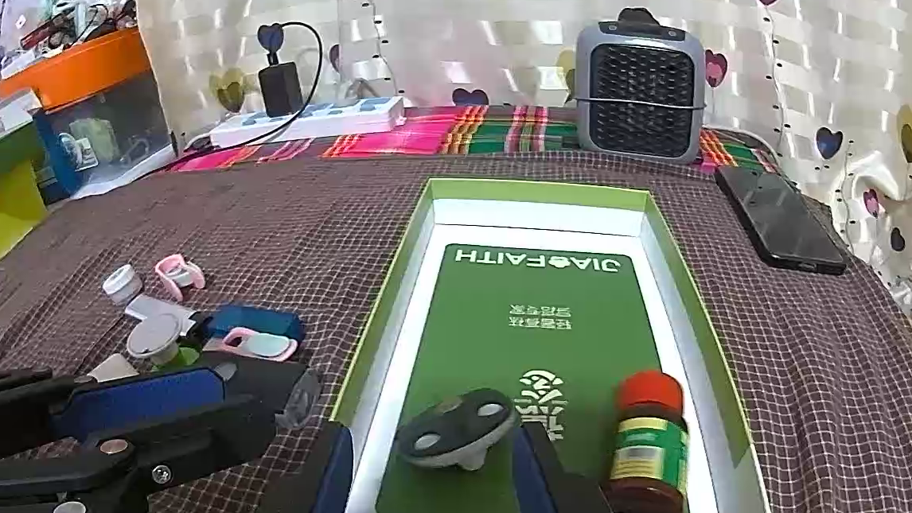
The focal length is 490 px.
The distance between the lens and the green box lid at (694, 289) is 0.204 m.
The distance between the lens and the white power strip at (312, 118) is 0.548 m.
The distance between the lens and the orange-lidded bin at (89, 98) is 0.518 m.
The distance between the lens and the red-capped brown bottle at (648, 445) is 0.144 m.
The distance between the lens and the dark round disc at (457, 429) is 0.171 m.
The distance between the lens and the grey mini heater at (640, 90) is 0.362 m.
